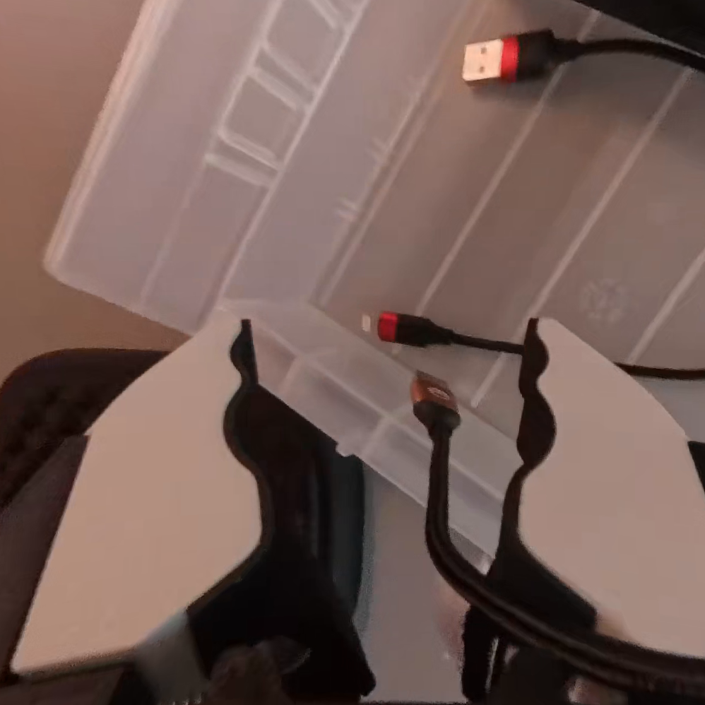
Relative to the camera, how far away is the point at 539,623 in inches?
2.61

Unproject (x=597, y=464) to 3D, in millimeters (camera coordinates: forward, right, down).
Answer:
(83, 37, 17)

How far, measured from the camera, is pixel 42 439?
0.846 ft

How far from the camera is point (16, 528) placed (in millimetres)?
77

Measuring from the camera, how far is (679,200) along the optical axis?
0.169 m

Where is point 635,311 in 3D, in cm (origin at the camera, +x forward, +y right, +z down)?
(17.5, 9.0, -1.3)

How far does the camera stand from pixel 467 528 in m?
0.150

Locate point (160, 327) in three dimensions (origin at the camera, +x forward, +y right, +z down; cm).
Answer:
(25.3, -8.2, -1.1)

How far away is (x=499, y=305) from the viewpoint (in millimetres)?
192

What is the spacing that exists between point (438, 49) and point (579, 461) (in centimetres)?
16.3

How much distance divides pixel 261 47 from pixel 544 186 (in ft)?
0.323

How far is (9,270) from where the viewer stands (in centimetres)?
28.8

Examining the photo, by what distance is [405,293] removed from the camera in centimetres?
20.6

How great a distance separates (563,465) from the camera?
3.28 inches
